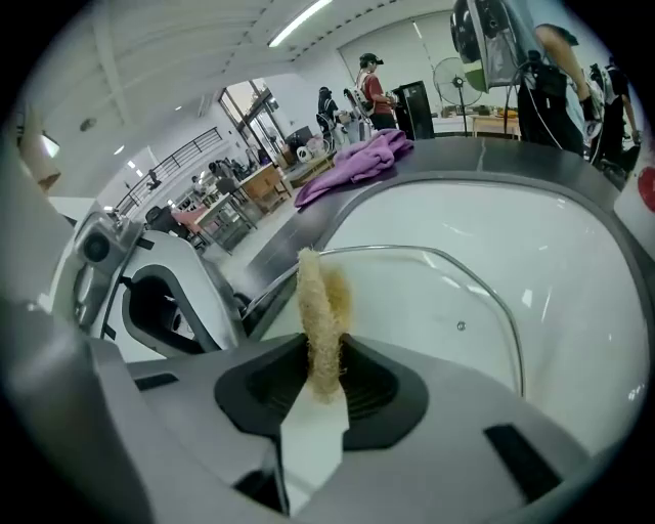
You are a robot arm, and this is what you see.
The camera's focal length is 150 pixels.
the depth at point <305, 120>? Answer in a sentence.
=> Looking through the camera, point <305, 120> is about 350.7 cm away.
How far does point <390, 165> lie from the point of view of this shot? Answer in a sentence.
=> Point <390, 165> is at a depth of 18.1 cm.
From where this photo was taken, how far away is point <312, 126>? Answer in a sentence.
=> From the lens, point <312, 126> is about 356.1 cm away.
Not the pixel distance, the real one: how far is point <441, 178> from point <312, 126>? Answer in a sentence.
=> Measured in 3D, the distance from point <441, 178> to point <312, 126> is 505.6 cm.
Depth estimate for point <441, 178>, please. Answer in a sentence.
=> In camera coordinates, point <441, 178> has a depth of 14.6 cm.
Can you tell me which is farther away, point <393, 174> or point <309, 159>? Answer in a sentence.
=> Checking point <393, 174> against point <309, 159>, the farther from the camera turns out to be point <309, 159>.
